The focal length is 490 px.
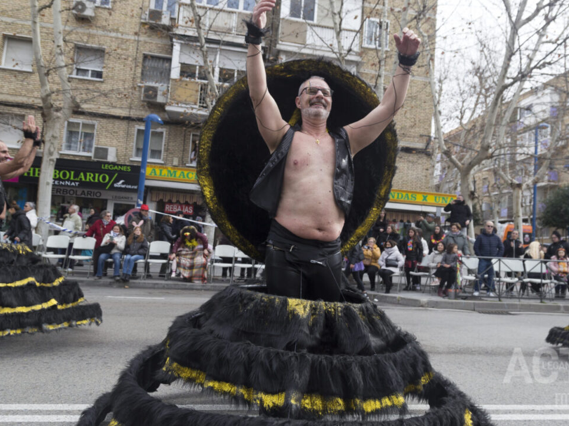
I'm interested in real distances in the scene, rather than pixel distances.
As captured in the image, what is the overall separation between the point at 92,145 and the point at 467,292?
17.3 meters

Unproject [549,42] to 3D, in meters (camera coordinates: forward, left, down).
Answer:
(14.29, -7.85, -5.08)

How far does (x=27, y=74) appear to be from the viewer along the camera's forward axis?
22004 millimetres

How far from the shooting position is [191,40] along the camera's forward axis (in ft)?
74.2

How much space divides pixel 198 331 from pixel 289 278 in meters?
0.55

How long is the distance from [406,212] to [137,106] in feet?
44.2

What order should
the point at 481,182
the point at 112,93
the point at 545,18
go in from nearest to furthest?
the point at 545,18, the point at 112,93, the point at 481,182

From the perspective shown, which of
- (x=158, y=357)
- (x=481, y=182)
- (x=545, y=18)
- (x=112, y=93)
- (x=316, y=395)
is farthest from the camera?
(x=481, y=182)

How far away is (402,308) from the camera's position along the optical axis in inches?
419

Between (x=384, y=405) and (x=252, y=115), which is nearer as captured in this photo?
(x=384, y=405)

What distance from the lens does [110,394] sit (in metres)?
2.46

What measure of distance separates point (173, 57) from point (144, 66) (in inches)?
67.5

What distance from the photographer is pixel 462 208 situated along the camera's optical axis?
45.6ft

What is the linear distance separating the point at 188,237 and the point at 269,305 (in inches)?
442

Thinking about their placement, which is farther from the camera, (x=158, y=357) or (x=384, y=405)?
(x=158, y=357)

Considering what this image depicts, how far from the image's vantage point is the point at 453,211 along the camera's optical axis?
45.6 ft

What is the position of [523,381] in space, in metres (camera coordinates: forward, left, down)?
(4.39, -2.17, 1.53)

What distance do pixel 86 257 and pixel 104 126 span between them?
10837 mm

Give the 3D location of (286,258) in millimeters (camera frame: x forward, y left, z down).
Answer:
(2554, -10, 237)

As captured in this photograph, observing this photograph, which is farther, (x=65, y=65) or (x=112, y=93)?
(x=112, y=93)

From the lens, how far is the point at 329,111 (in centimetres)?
277

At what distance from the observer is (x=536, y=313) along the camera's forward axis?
1103cm

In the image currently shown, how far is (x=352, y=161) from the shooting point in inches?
110
